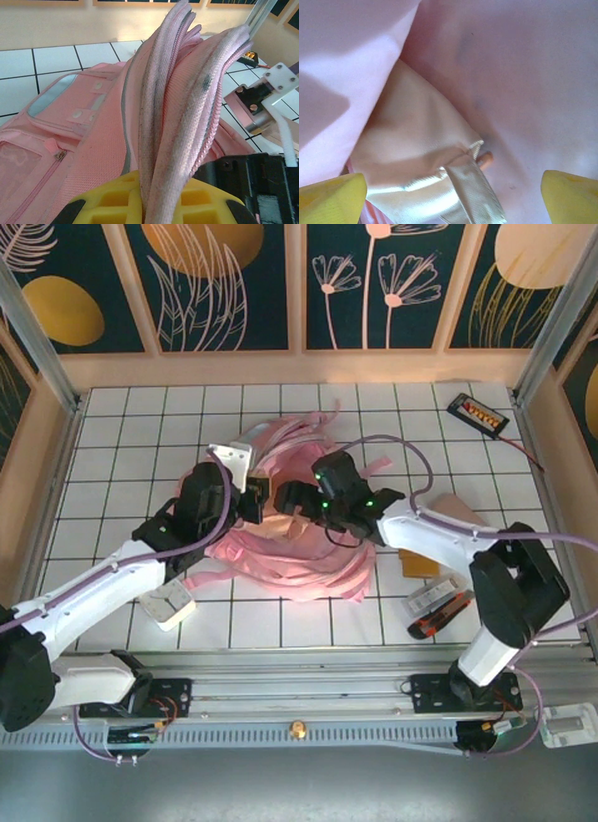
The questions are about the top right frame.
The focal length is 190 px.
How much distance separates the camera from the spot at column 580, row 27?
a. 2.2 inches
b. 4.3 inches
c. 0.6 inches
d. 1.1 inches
b
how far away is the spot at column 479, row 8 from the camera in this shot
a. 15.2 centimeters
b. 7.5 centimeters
a
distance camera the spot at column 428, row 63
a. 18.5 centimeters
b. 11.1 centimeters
a
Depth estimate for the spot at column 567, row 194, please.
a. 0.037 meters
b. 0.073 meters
b
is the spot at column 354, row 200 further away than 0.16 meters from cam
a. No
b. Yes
a
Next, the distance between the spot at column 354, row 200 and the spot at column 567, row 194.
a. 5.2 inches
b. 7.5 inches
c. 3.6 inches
c
